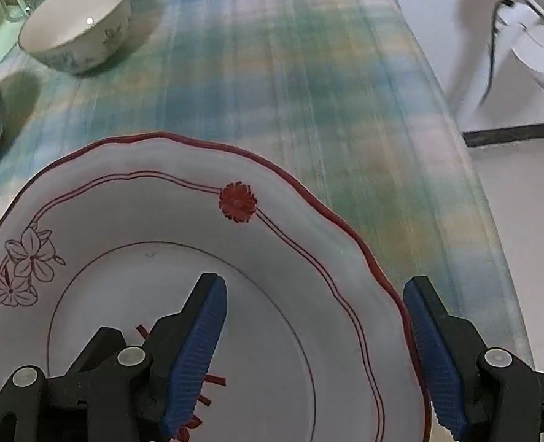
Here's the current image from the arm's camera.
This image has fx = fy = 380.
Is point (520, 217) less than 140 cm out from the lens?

Yes.

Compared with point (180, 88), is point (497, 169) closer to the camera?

No.

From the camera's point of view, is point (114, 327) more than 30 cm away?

No.

